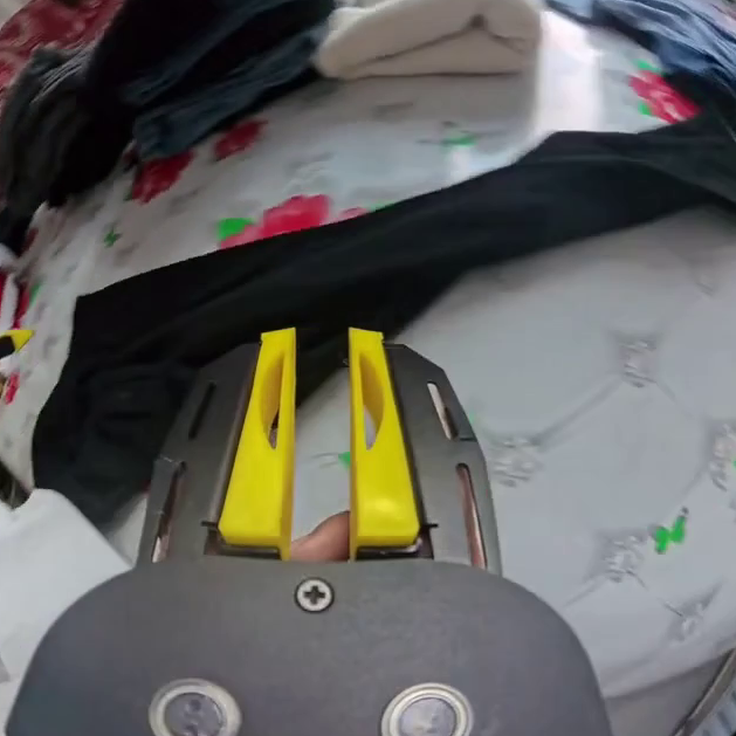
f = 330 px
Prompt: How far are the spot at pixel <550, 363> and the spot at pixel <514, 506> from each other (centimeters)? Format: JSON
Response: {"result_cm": 10.1}

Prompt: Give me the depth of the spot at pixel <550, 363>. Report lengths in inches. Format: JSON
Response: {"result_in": 8.8}

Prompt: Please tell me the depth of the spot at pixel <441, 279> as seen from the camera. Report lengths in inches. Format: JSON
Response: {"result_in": 9.7}

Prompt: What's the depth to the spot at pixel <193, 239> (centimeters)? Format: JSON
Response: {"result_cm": 34.3}

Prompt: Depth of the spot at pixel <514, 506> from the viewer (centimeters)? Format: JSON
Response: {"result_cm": 20.9}

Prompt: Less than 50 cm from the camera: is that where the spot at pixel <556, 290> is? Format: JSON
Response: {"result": true}

